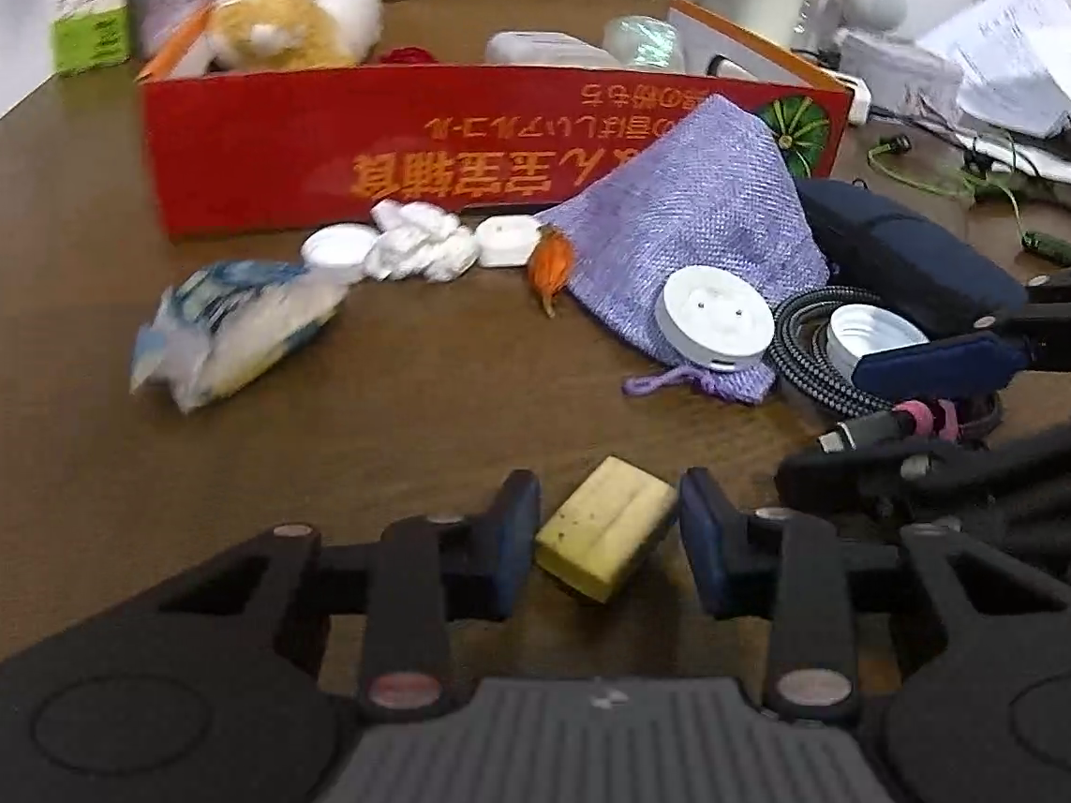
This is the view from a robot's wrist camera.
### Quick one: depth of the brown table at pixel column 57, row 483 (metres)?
0.147 m

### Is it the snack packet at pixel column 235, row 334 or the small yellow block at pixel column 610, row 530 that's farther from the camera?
The snack packet

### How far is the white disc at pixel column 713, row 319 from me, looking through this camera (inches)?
8.8 in

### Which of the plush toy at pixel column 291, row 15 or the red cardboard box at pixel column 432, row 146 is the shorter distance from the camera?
The red cardboard box

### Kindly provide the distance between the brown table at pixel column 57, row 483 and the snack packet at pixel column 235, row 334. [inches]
2.9 in

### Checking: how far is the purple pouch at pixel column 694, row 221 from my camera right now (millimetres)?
246 mm

